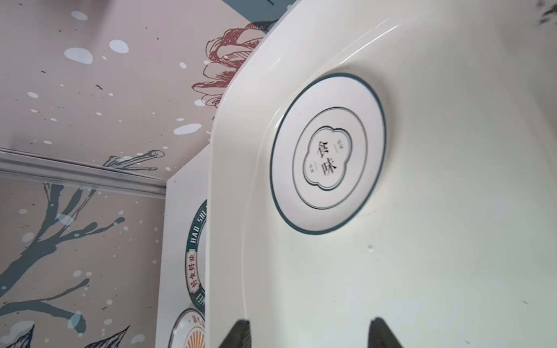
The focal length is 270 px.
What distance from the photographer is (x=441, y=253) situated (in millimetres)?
211

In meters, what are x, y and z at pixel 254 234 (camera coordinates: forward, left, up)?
(0.361, 0.028, -0.073)

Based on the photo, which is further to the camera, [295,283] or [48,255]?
[48,255]

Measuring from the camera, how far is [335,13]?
0.279m

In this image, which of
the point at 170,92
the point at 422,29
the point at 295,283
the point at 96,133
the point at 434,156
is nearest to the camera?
the point at 434,156

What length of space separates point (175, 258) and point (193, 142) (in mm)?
243

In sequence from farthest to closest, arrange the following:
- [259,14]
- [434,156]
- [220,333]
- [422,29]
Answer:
[259,14] → [220,333] → [422,29] → [434,156]

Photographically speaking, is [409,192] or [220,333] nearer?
[409,192]

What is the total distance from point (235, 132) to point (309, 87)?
11.7 centimetres

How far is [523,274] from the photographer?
16.8 centimetres

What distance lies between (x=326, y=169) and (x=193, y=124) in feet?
1.185

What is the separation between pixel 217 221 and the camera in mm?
340

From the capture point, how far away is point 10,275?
1.936 feet

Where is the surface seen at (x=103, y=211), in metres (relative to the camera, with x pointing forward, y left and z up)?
(0.717, 0.416, -0.086)

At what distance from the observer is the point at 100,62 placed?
43.9cm

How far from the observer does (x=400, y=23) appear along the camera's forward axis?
0.268 metres

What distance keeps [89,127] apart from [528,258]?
683 mm

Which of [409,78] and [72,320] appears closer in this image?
[409,78]

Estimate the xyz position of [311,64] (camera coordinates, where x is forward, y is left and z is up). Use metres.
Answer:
(0.335, -0.042, 0.126)

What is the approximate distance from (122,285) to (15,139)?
0.353 meters

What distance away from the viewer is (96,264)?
67.6 cm

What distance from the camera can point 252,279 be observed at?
13.31 inches

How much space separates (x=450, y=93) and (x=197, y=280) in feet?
1.584
